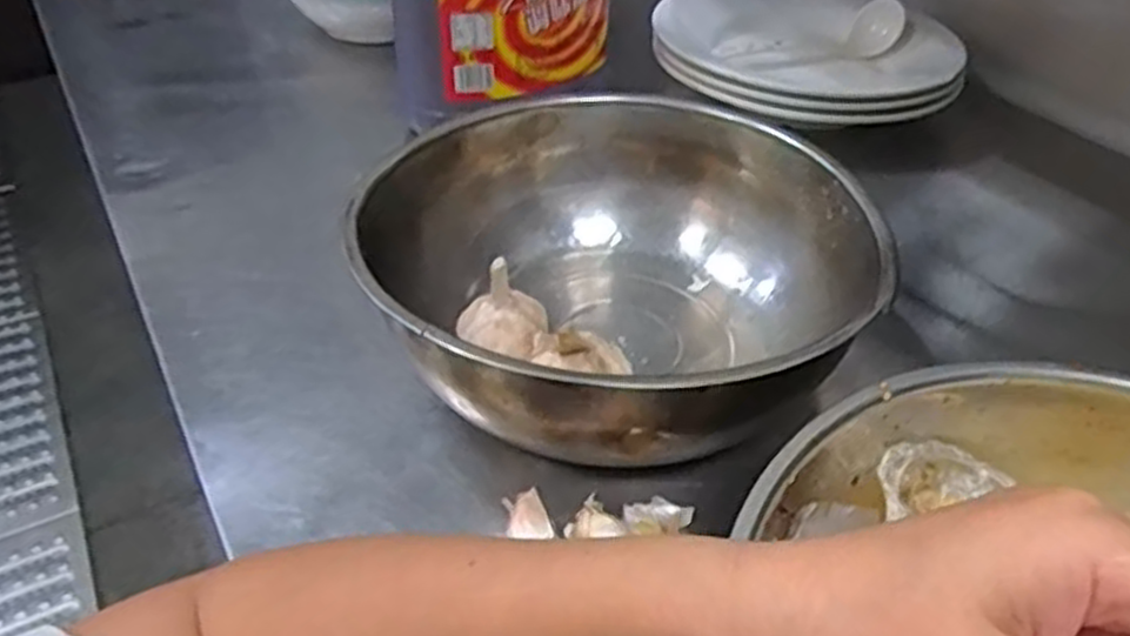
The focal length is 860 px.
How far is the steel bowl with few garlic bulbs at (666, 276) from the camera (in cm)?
51.0
